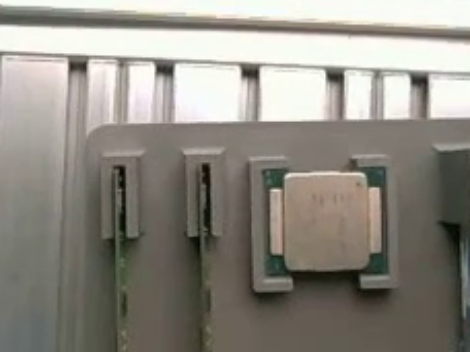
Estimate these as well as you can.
If you read the photo like a line of English text, does the square silver processor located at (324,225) come after or before the middle? -> After
If one arm comes in from the left edge of the photo and another from the right, which arm is nearer to the square silver processor, right or left? -> Right
